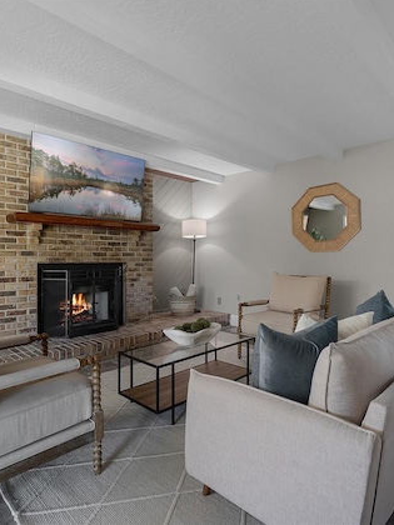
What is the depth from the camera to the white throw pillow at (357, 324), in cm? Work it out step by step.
Opposite edges: (337, 331), (373, 319)
Actual size across the line of sight ≈ 21.2 cm
Size in the image = √((373 - 337)² + (331 - 319)²) = 38 px
Focal length ≈ 330 px
Distance = focal length × actual size / size in the image = 330 × 21.2 / 38 = 184.1 cm
